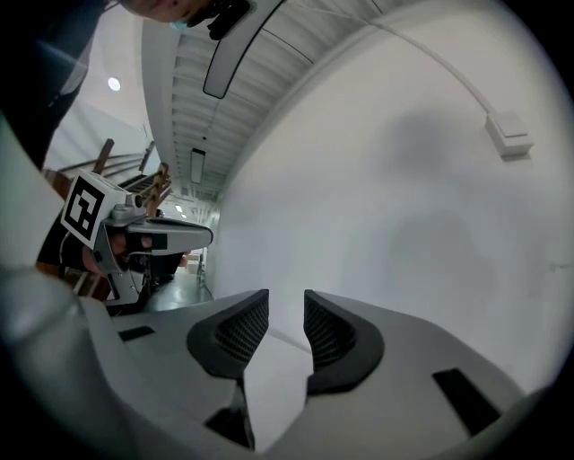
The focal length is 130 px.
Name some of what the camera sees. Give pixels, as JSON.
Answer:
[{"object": "small box", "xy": [508, 135]}]

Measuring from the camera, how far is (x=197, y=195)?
12.326 feet

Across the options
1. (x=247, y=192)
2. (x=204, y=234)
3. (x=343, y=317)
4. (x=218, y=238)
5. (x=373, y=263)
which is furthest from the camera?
(x=218, y=238)

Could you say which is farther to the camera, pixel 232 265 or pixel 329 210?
pixel 232 265

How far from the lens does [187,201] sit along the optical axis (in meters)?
3.789

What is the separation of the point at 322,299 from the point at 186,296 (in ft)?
10.551

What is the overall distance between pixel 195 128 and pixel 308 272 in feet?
7.739

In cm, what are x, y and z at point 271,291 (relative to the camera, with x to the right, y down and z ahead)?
(-7.8, 34.1, 65.8)

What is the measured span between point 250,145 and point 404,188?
1.792 meters

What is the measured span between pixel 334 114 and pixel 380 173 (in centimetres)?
38.2

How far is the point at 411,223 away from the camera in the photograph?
0.241 metres

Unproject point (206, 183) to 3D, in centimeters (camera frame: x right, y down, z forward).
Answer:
(-197.9, -103.8, 302.3)

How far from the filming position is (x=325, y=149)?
49.8 centimetres

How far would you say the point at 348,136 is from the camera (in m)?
0.409

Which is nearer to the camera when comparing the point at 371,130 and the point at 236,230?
the point at 371,130

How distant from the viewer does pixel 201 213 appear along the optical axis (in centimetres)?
434.8

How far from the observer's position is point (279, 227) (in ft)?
2.275

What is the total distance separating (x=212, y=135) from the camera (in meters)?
1.679
